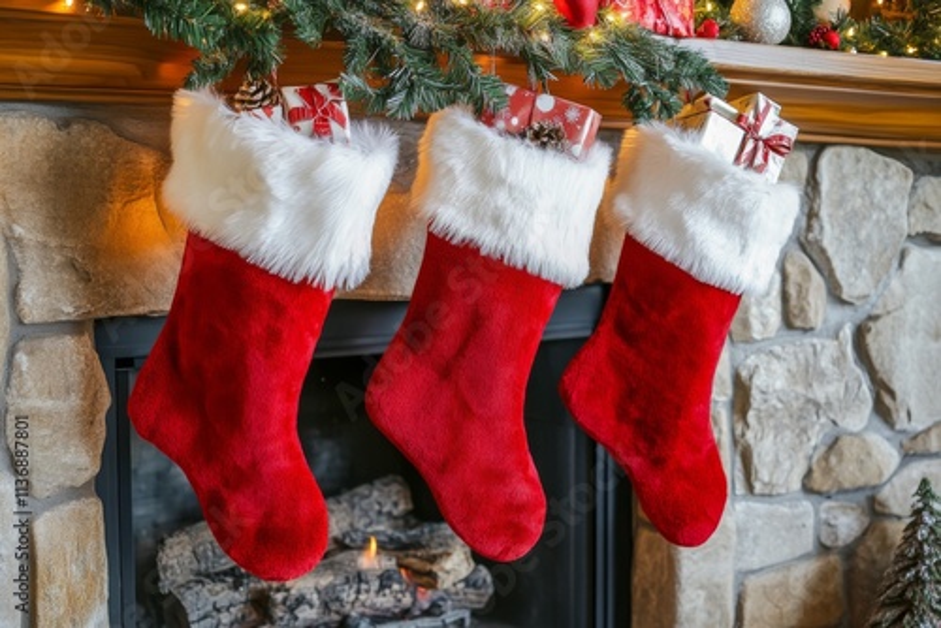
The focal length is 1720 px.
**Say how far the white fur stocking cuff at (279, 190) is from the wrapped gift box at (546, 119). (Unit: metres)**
0.285 m

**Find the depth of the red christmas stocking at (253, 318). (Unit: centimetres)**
164.6 cm

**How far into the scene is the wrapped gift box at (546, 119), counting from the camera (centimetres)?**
170.4 cm

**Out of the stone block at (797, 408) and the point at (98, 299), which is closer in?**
the point at (98, 299)

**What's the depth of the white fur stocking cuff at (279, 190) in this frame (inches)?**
63.0 in

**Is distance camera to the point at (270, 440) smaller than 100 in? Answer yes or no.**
yes

